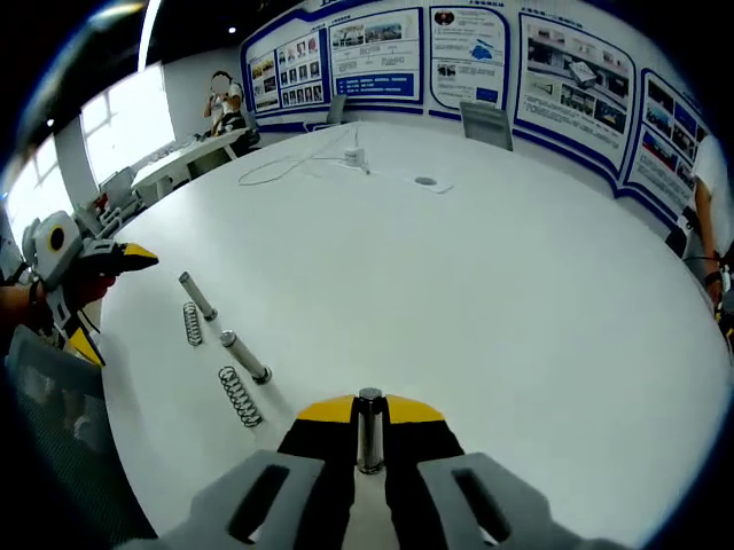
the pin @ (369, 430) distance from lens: 0.110 metres
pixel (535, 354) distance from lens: 0.170 metres
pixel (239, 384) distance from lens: 0.160 metres
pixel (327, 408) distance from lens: 0.088 metres
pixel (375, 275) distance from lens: 0.243 metres
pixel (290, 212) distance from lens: 0.345 metres
